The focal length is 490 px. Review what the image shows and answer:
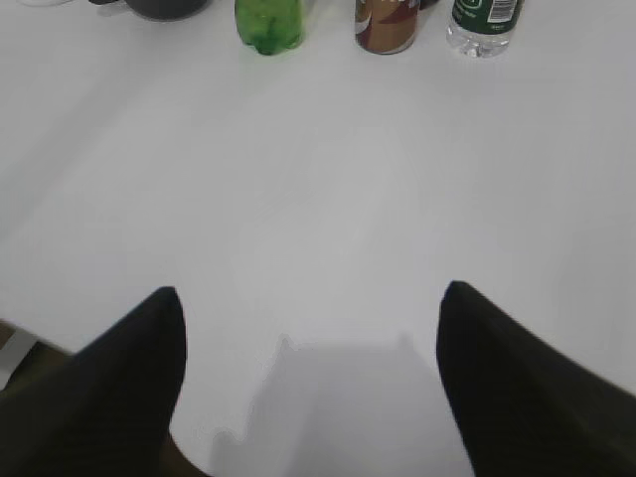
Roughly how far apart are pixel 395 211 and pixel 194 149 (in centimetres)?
17.0

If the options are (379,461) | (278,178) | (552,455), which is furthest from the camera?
(278,178)

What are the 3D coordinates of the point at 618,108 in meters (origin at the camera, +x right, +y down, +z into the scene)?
(0.247, -0.093, 0.408)

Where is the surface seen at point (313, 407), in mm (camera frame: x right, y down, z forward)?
(-4, 108, 283)

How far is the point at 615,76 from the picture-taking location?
0.430 meters

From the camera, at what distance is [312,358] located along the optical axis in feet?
0.980

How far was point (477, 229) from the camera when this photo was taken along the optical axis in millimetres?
347

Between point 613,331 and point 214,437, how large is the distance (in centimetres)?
24.8

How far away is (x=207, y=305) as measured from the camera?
320mm

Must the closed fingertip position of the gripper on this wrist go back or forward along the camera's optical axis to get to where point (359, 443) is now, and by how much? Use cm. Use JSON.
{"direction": "forward", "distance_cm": 15.0}

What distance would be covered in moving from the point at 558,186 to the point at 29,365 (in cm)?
37.9

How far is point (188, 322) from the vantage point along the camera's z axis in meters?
0.314

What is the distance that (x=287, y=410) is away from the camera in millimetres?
282

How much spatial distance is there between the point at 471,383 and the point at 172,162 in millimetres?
335

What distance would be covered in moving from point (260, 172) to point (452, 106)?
17.3 cm

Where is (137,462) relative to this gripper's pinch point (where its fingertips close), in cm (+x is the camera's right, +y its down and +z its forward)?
(-3.3, 2.0, -2.9)

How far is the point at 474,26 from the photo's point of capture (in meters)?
0.431

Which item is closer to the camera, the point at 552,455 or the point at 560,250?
the point at 552,455

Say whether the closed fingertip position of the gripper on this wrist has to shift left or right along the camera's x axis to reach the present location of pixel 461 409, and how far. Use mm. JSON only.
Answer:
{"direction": "right", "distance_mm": 32}

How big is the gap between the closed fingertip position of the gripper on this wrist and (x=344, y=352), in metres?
0.188

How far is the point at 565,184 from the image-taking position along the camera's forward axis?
1.201 ft

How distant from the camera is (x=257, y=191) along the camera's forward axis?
0.371 meters

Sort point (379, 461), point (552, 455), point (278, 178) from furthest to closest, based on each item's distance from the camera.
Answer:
point (278, 178) → point (379, 461) → point (552, 455)

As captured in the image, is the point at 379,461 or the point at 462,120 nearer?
the point at 379,461

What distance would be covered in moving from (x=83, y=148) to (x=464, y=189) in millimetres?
305

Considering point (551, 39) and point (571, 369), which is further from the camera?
point (551, 39)

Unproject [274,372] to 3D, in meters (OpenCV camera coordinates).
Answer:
(-0.027, 0.092, 0.295)
